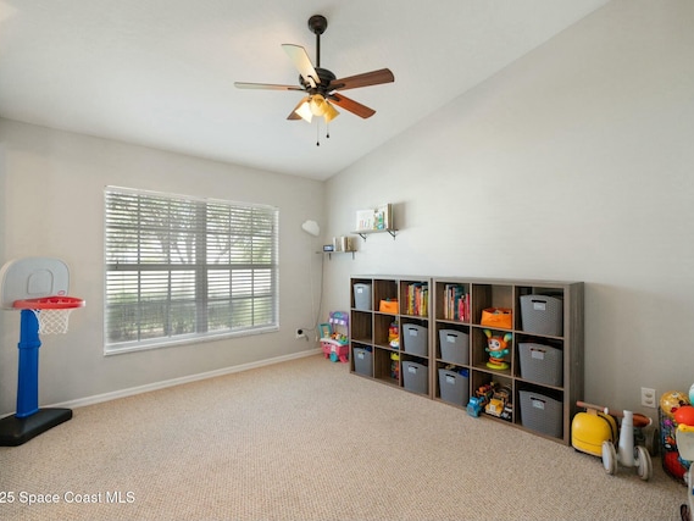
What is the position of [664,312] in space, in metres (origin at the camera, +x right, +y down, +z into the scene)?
(2.21, 0.36, 2.29)

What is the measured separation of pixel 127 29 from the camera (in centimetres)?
221

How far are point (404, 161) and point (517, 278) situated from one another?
1829 mm

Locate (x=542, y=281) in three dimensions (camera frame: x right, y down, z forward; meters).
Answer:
(1.54, 0.16, 2.63)

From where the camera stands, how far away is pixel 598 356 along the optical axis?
258 cm

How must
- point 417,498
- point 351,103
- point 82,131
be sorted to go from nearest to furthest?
point 417,498 → point 351,103 → point 82,131

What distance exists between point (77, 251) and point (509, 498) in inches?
151

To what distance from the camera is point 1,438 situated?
2486 mm

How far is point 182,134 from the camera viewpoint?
11.2 feet

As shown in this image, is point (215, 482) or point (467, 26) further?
point (467, 26)

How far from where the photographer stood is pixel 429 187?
12.0 ft

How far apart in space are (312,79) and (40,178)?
260 centimetres

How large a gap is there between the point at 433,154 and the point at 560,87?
1.24 metres

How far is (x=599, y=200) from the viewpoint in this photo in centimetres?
256

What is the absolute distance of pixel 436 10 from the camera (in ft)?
7.77

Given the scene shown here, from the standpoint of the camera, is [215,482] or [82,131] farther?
[82,131]

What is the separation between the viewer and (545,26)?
265 centimetres

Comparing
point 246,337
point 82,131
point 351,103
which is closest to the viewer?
point 351,103

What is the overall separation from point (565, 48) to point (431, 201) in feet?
5.52

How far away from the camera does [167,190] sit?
367cm

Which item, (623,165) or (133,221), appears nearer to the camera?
(623,165)

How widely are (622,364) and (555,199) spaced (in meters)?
1.36

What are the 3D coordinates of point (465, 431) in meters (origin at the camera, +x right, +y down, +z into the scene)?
(0.92, 1.32, 2.61)
